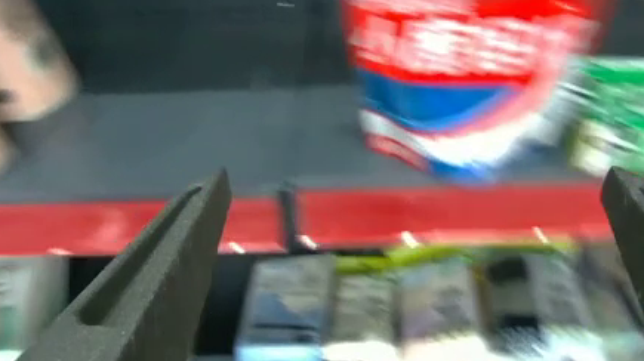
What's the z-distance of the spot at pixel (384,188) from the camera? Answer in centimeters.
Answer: 36.0
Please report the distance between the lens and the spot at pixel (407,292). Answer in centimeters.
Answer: 76.5
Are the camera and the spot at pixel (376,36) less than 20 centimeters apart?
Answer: nope
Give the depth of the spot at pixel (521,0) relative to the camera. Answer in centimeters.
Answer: 26.2
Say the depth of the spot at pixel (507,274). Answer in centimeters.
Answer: 74.8
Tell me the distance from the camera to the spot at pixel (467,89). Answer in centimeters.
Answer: 30.1
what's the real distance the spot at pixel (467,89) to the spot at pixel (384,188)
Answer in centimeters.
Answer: 9.9
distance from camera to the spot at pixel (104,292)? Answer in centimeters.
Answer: 8.8
